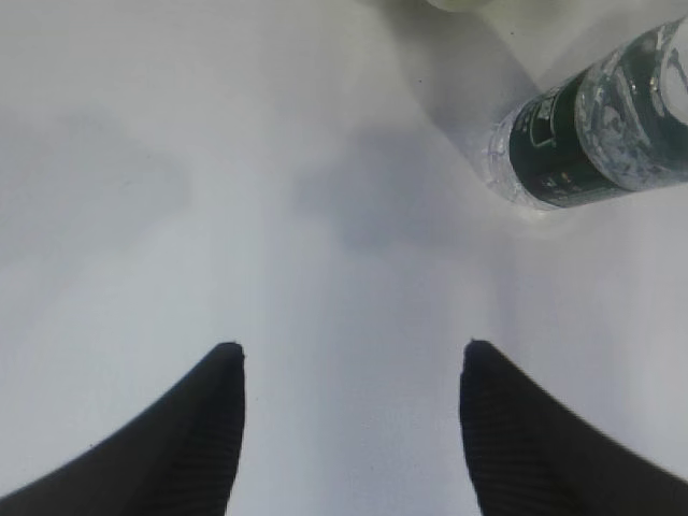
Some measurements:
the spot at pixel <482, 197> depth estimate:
276 millimeters
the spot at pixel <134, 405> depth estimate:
240 millimeters
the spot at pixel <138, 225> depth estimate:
243 millimeters
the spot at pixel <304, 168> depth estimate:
258 millimeters
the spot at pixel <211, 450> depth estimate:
93 millimeters
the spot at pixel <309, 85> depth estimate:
260 millimeters
